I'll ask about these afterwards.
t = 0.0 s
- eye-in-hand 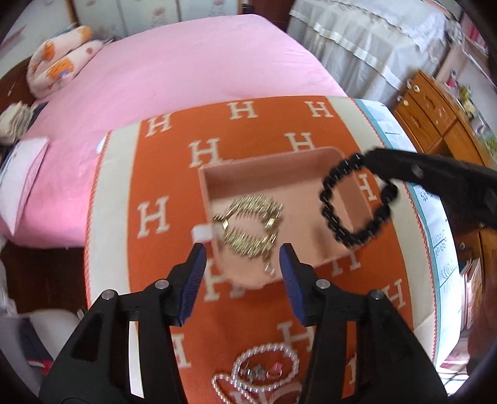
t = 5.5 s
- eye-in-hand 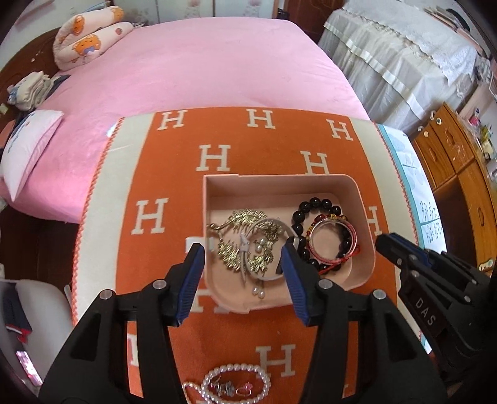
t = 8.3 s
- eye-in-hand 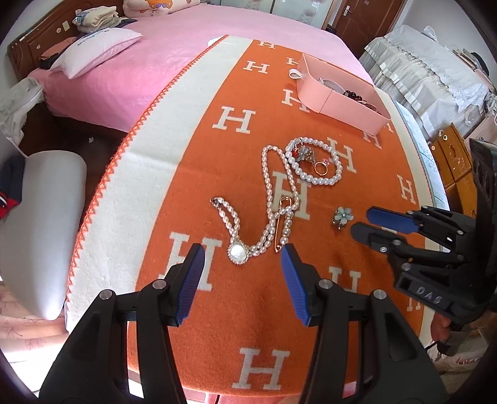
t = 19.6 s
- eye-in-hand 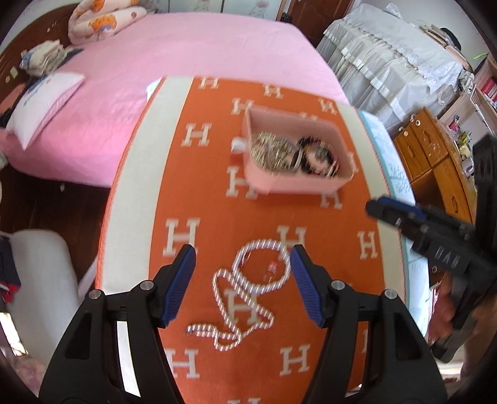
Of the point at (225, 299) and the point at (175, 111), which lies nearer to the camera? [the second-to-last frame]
The point at (225, 299) is in front.
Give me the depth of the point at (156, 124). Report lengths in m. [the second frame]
I'd estimate 0.289 m.
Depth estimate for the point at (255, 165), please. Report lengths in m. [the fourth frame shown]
Its depth is about 0.243 m.
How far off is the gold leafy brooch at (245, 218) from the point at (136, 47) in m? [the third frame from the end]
roughly 1.311 m
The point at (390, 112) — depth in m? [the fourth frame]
Close to 0.937 m.
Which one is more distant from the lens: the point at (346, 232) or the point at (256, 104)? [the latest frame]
The point at (256, 104) is farther.
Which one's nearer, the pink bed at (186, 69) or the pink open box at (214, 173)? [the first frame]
The pink open box, it seems.
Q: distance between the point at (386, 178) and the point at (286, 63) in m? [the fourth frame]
Close to 0.748 m.
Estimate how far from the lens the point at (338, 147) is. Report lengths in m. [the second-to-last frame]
I'd say 0.237 m.
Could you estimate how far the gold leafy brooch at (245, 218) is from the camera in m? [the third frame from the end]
The gold leafy brooch at (245, 218) sits about 0.216 m away.
